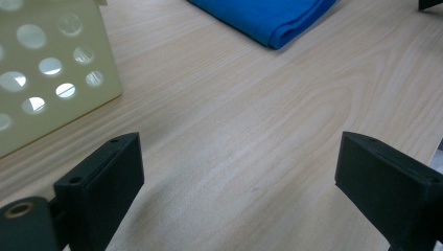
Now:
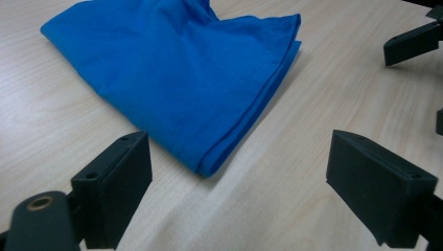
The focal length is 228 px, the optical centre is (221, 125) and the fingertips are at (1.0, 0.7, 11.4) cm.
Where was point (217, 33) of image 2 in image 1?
out of view
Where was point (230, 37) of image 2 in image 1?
out of view
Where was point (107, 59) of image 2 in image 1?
out of view
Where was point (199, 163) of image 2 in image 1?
[271, 34]
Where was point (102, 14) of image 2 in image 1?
out of view
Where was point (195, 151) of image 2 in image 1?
[270, 25]
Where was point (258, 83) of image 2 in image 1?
[311, 0]
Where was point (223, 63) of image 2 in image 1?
out of view
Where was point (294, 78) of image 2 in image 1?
[339, 9]
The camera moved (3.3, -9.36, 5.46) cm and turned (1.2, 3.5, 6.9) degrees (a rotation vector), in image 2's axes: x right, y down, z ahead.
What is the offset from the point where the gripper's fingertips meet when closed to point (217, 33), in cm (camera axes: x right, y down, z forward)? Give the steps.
In image 1: out of view, so can't triangulate
Estimated depth: about 20.2 cm
Right of the camera: about -0.4 cm
Down from the camera: about -8.3 cm
Offset = (right, down, depth) - fingertips = (-0.4, -8.3, 20.2) - (1.0, 0.7, 11.4) = (-1.4, -9.0, 8.8) cm
Would the fingertips close on that exact spot? no
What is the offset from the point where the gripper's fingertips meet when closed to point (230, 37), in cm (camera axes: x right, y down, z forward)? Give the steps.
In image 1: out of view, so can't triangulate
Estimated depth: about 19.6 cm
Right of the camera = (x - centre x) * depth / focal length = (230 - 221) * 19.6 / 228 = 0.8 cm
Down from the camera = (y - centre y) * depth / focal length = (37 - 125) * 19.6 / 228 = -7.6 cm
Offset = (right, down, depth) - fingertips = (0.8, -7.6, 19.6) - (1.0, 0.7, 11.4) = (-0.2, -8.3, 8.2) cm
Would the fingertips close on that exact spot? no
